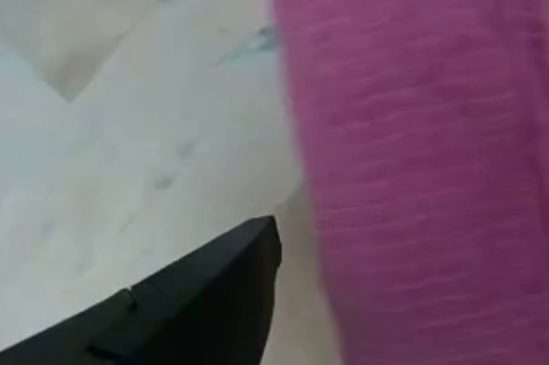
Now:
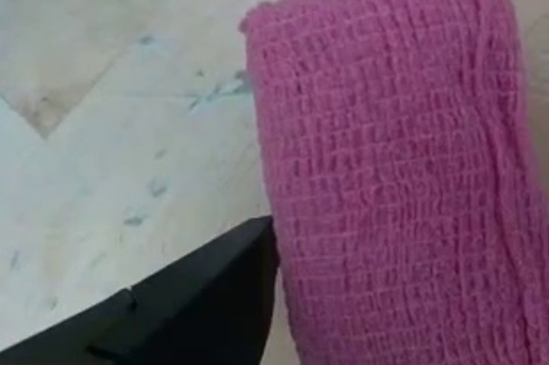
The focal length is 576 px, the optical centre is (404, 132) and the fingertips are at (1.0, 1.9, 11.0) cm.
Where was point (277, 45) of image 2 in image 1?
out of view
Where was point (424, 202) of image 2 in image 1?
[456, 150]
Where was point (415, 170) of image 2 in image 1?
[445, 116]
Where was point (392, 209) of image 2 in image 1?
[422, 158]
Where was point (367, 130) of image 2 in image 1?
[394, 76]
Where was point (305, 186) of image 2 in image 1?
[332, 137]
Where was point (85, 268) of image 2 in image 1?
[115, 233]
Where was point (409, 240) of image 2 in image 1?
[441, 188]
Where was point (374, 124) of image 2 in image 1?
[401, 70]
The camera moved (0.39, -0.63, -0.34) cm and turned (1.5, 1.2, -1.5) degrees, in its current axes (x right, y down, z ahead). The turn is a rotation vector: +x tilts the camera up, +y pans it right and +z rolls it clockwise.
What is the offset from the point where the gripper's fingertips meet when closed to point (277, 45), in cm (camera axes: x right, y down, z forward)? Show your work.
Match in image 1: out of view, so can't triangulate
Depth ≈ 9.4 cm
Right of the camera = (x - centre x) × depth / focal length = (277 - 404) × 9.4 / 576 = -2.1 cm
Down from the camera = (y - centre y) × depth / focal length = (45 - 132) × 9.4 / 576 = -1.4 cm
From the fingertips = (right, down, depth) - fingertips = (-2.1, -1.4, 9.4) - (1.0, 1.9, 11.0) = (-3.1, -3.3, -1.6) cm
If I closed now, would that point be between the fingertips? no
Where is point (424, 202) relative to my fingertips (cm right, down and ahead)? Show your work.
Match in image 1: (456, 150)
Lens distortion: small
Without the rotation = (456, 150) rotated by (-1.5, -1.2, 1.5) degrees = (443, 166)
Disparity in y = 166 - 202 = -36 px
Pixels from centre = 166 - 132 = 34 px
Depth = (focal length × move down - pixels from centre × move ahead) / disparity = (576 × (-0.63) - 34 × (-0.34)) / (-36) = (-362.88 - (-11.56)) / (-36) = -351.32 / (-36) = 9.8 cm
Right of the camera = (x - centre x) × depth / focal length = (424 - 404) × 9.8 / 576 = 0.3 cm
Down from the camera = (y - centre y) × depth / focal length = (202 - 132) × 9.8 / 576 = 1.2 cm
From the fingertips = (right, down, depth) - fingertips = (0.3, 1.2, 9.8) - (1.0, 1.9, 11.0) = (-0.7, -0.7, -1.2) cm
If I closed now, would that point be between the fingertips? maybe
